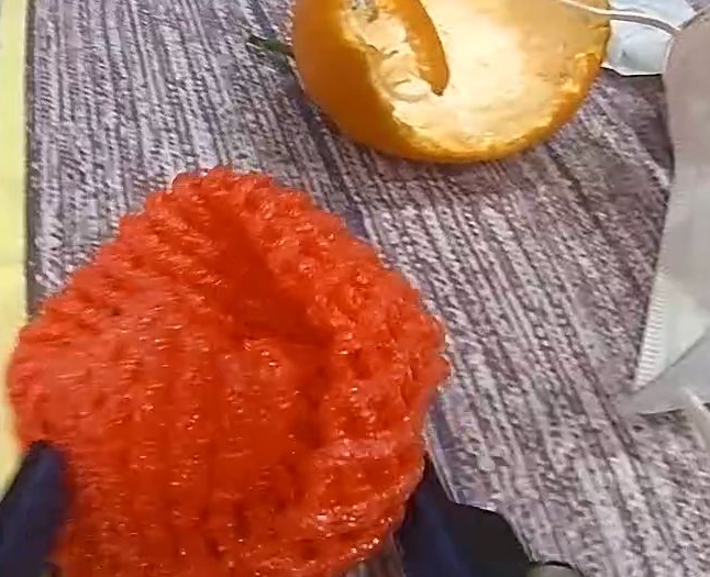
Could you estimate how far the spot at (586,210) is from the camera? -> 7.9 inches
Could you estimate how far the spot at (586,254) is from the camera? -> 7.5 inches
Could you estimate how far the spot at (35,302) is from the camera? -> 5.9 inches
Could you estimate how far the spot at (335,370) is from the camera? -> 3.9 inches
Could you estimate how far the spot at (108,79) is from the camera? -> 8.0 inches
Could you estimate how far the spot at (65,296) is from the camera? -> 4.5 inches
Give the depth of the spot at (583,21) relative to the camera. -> 7.2 inches
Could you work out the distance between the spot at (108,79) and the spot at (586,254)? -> 6.3 inches
